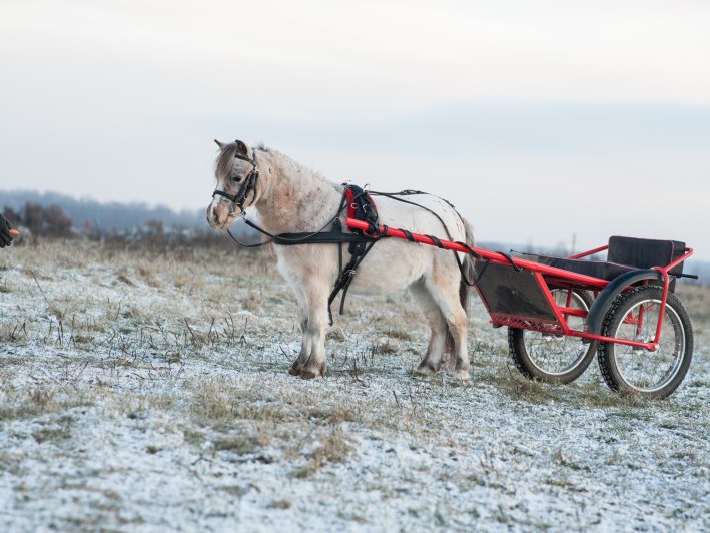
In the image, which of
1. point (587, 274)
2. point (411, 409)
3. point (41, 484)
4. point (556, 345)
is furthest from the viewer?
point (556, 345)

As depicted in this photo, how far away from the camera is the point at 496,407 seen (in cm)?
703

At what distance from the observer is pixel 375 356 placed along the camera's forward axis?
940 cm

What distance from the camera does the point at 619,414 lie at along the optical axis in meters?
7.20

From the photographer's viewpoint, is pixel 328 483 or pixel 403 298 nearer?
pixel 328 483

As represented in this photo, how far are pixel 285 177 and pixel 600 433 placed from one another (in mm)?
3534

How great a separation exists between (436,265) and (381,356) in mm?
1812

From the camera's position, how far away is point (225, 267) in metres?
17.4

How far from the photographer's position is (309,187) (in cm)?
759

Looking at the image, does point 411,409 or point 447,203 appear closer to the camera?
point 411,409

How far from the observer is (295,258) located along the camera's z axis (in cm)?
739

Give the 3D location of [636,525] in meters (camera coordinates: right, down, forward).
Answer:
(1.63, 1.50, 4.64)

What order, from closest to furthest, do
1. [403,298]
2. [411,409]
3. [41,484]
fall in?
[41,484] → [411,409] → [403,298]

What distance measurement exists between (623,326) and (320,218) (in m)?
8.81

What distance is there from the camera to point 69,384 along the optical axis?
240 inches

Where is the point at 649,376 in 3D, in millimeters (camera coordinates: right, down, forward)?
(3571, 1330, 9706)

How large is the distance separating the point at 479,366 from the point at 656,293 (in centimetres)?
232

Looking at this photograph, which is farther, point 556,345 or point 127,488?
point 556,345

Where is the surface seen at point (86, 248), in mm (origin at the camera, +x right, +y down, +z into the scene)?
(-6013, -393, 18034)

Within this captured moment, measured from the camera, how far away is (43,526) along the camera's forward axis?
12.5 ft

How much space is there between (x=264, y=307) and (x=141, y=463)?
322 inches

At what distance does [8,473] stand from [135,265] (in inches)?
428

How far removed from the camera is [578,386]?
8.43m
